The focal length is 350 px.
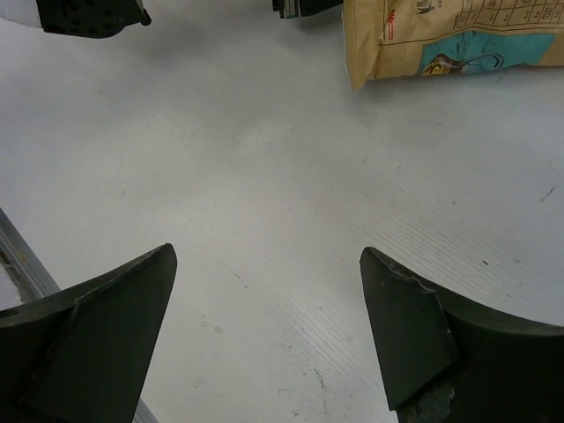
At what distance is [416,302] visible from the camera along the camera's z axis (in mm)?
91

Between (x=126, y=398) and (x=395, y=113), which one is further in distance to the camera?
(x=395, y=113)

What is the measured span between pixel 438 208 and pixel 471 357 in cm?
23.8

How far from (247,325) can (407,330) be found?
0.238 metres

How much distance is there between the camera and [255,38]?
370mm

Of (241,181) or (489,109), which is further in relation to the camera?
(241,181)

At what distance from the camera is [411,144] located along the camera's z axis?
29.8cm

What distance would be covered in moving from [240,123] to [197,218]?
10.7 centimetres

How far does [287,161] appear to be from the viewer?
33.2 centimetres

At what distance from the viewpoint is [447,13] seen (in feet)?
0.770

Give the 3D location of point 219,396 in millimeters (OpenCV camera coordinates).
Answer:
(-57, 163, 311)

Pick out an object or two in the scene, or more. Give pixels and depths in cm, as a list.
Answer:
- pouch (441,40): 24.4 cm

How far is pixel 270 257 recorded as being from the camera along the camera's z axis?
32.0cm

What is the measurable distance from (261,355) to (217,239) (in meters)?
0.116

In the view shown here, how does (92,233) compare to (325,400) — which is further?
(92,233)

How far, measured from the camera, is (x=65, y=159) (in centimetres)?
42.9

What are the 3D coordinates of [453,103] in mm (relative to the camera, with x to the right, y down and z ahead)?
(146, -97, 293)

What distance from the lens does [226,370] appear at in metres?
0.314
